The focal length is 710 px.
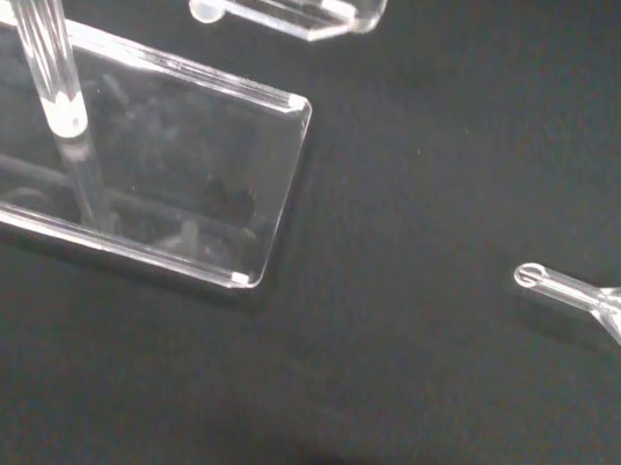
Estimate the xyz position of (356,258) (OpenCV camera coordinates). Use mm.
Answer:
(20, 12, 313)

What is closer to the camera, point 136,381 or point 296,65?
point 136,381

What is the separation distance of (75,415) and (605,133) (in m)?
0.280

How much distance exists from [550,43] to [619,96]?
0.044 m

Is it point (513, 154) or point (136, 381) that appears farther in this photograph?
point (513, 154)

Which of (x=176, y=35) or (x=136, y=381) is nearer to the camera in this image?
(x=136, y=381)

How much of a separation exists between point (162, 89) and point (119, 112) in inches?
0.88

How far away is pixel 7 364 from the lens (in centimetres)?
27.3

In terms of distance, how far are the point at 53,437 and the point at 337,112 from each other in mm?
186

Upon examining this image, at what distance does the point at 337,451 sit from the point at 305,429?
0.016m

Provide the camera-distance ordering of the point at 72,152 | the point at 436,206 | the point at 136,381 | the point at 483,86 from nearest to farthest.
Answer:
the point at 136,381 < the point at 72,152 < the point at 436,206 < the point at 483,86

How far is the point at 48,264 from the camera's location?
0.944 feet

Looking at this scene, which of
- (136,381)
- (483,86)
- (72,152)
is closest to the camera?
(136,381)

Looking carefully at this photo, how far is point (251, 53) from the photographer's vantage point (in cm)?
33.7

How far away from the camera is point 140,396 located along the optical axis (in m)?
0.279

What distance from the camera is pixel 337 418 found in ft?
0.951

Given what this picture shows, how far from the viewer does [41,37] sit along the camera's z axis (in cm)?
23.8

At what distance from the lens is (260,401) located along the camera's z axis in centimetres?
28.6

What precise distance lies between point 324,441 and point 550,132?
0.187m

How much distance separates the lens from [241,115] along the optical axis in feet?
1.063

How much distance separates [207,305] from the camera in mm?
295

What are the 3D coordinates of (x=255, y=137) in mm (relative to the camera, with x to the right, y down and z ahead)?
(-25, -44, 322)

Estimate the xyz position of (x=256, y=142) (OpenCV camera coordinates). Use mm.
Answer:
(-25, -41, 321)
